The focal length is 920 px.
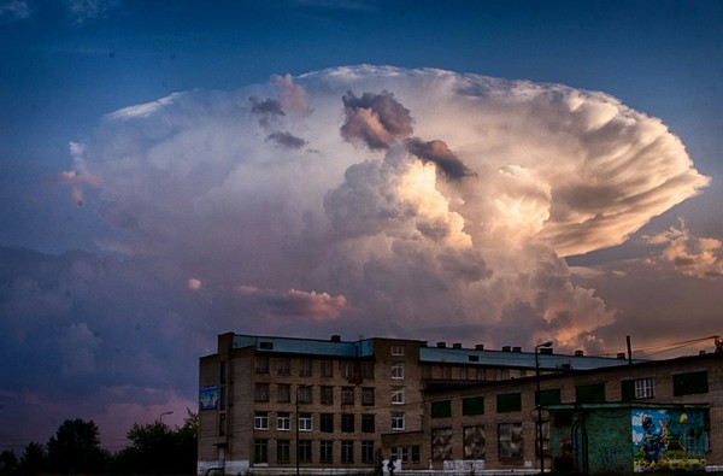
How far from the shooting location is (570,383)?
78.1 meters

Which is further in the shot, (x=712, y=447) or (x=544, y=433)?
(x=544, y=433)

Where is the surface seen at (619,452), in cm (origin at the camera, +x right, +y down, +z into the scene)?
(1759, 1460, 6288)

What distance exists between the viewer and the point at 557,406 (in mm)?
66750

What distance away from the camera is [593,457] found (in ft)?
210

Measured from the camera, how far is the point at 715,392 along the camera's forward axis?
2569 inches

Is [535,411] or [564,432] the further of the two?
[535,411]

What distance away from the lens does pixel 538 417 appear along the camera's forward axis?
79500 millimetres

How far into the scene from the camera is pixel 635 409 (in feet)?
207

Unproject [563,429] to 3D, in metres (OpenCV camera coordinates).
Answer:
(14.64, 13.90, 67.00)

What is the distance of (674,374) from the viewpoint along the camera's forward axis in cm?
6875

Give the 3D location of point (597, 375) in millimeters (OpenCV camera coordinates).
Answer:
(19317, 11264, 75750)

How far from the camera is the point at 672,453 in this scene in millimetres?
64438

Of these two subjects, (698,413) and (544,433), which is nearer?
(698,413)

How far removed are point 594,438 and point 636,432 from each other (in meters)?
2.89

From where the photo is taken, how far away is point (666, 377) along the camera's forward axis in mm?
69375

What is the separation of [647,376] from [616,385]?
343 cm

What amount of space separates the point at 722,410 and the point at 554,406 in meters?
11.5

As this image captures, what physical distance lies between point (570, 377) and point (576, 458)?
14.3 metres

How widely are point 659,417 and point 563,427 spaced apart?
22.4 ft

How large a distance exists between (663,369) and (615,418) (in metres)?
8.66
